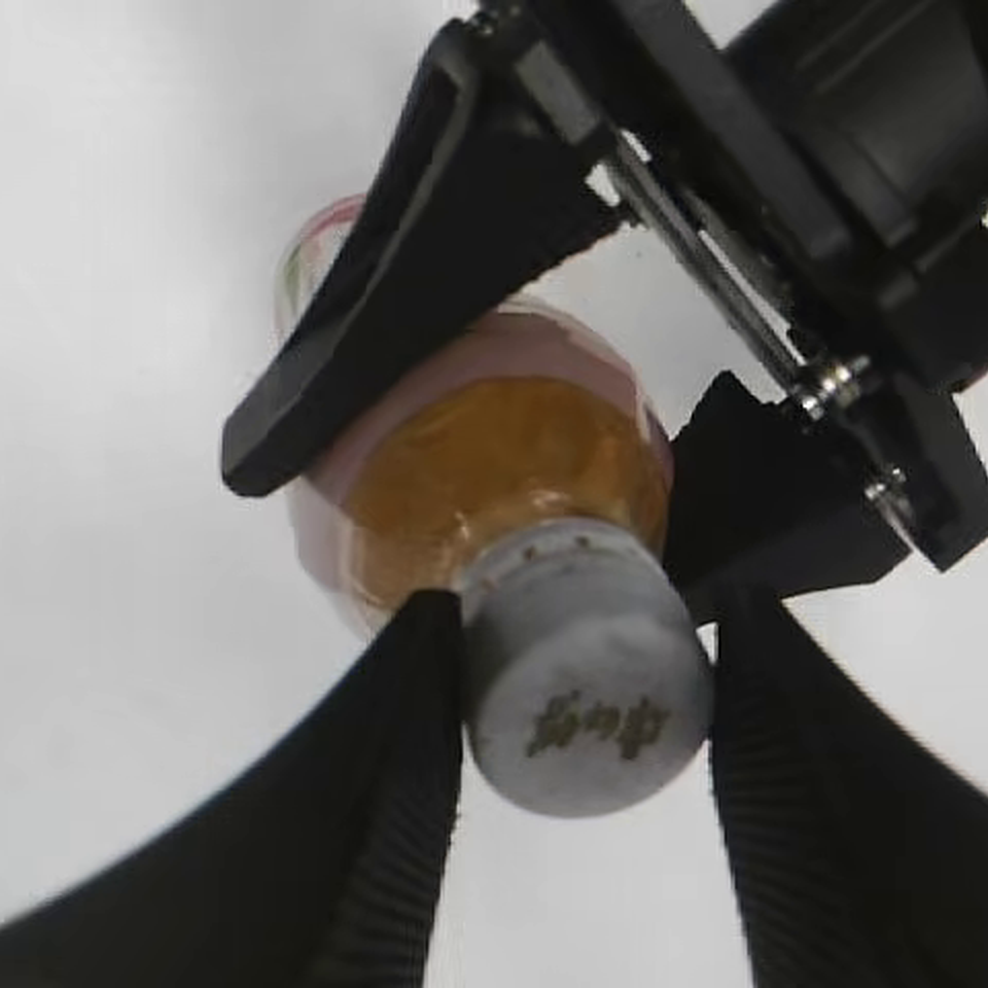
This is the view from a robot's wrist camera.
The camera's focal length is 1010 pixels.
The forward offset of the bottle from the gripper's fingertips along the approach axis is three centimetres.
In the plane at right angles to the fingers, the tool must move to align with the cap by zero centimetres to the left and one centimetre up.
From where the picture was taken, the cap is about eleven centimetres away.
